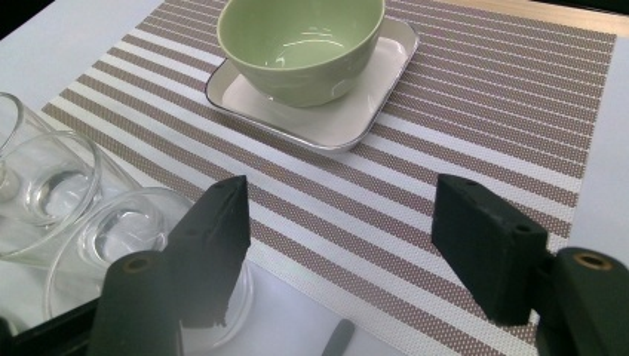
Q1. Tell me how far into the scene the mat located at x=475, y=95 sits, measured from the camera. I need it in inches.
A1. 10.1

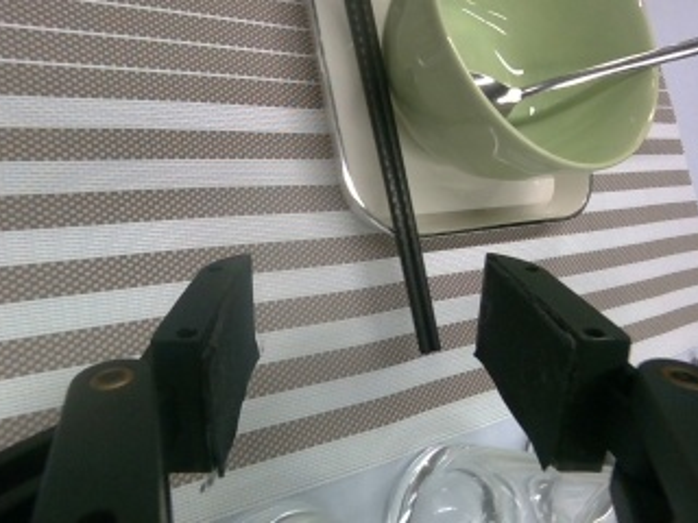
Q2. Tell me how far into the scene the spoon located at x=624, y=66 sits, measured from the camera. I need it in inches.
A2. 8.3

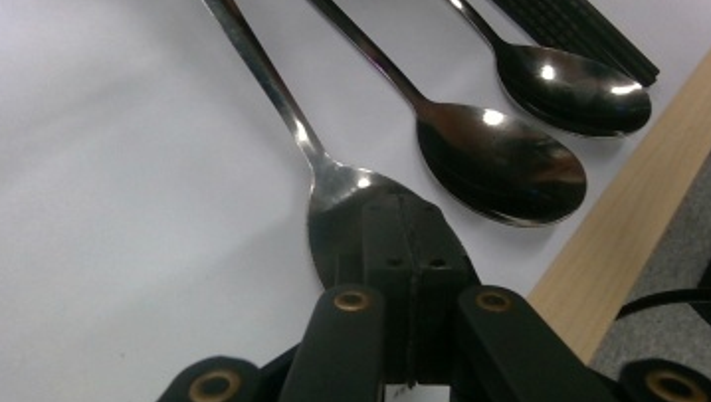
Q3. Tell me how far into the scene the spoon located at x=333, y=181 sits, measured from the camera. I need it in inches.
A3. 4.0

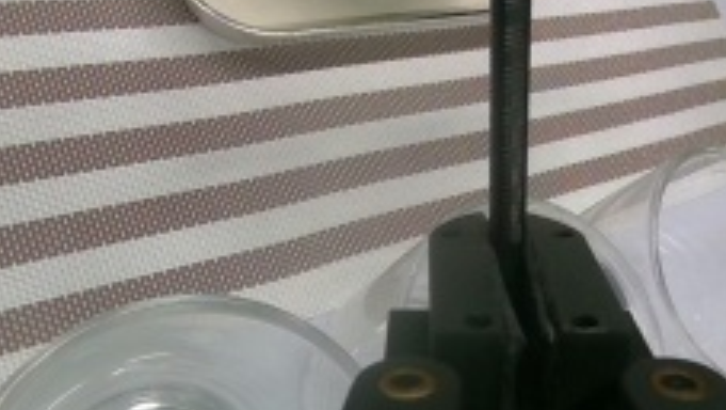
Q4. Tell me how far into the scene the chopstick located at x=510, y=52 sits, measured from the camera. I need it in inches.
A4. 3.6

